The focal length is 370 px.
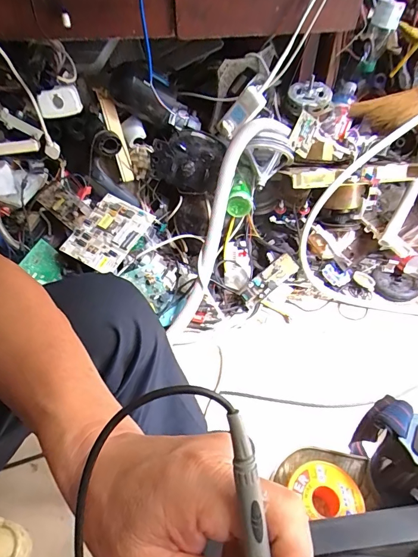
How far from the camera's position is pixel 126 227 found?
915 millimetres

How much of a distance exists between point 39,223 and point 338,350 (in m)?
0.851

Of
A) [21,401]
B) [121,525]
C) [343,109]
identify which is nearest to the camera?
[121,525]

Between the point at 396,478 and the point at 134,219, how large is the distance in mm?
786

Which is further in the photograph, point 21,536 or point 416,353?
point 416,353

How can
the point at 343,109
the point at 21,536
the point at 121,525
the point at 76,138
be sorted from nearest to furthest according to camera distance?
the point at 121,525
the point at 21,536
the point at 76,138
the point at 343,109

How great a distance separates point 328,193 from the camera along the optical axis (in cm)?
93.8

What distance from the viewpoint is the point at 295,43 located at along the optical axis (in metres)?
0.884

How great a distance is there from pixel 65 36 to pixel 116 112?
22.1 centimetres

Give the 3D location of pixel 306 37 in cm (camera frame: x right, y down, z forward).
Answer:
(22.2, -55.1, 84.4)

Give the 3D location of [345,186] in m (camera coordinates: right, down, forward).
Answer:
(0.350, -0.236, 0.948)

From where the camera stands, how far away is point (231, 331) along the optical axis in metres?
0.968

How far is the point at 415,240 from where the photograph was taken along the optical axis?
1.063 metres

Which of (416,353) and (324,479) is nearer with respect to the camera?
(324,479)

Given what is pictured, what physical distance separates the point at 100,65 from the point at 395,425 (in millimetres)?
1127

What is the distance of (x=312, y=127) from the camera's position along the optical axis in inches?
36.89

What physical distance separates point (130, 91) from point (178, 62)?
219mm

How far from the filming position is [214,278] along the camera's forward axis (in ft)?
3.363

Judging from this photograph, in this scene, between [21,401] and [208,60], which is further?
[208,60]

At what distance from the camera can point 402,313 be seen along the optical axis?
40.14 inches

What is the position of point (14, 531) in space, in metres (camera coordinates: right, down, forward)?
(-0.325, 0.422, 0.618)

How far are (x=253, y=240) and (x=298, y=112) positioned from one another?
0.354 metres

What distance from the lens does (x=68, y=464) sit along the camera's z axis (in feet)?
0.682
